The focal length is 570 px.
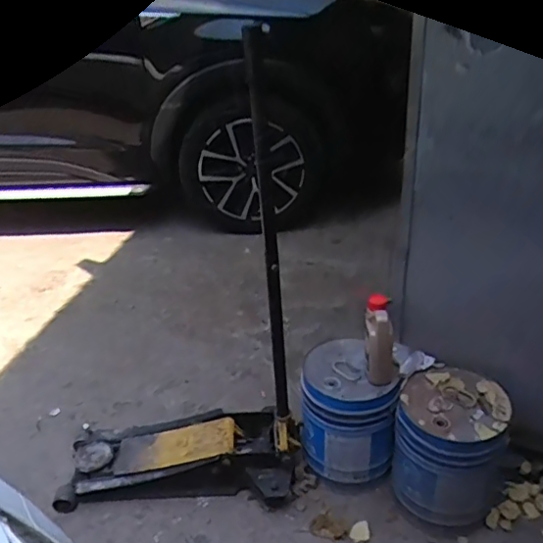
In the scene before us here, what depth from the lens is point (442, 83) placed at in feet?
3.835

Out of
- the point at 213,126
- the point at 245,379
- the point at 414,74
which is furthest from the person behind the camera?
the point at 213,126

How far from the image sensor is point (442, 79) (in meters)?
1.167

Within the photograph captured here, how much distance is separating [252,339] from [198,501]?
74.9cm

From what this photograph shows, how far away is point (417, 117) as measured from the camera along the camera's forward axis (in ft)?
4.134

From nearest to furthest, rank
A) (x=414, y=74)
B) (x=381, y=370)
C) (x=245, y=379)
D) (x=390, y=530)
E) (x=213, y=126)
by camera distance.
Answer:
(x=414, y=74), (x=381, y=370), (x=390, y=530), (x=245, y=379), (x=213, y=126)

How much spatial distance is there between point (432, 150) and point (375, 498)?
105.1cm

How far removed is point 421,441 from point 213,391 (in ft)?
2.849

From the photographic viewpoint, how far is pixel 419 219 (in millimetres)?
1383

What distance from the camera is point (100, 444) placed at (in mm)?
1780

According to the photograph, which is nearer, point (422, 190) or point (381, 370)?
point (422, 190)

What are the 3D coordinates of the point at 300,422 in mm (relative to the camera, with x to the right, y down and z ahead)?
(86, 448, 1696)

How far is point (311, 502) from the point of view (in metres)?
1.662

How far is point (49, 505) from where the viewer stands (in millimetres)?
1612

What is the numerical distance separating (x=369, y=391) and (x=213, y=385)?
2.368ft

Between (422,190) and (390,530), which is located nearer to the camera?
(422,190)

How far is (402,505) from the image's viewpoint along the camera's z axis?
1590 millimetres

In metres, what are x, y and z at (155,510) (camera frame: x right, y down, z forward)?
(-0.332, 0.683, 1.640)

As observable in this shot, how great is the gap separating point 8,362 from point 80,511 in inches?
37.61

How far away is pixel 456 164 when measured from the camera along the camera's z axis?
120.0 centimetres

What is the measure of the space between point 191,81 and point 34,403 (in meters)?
1.561

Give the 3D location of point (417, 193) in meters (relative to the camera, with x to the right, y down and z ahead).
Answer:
(0.344, -0.184, 1.355)
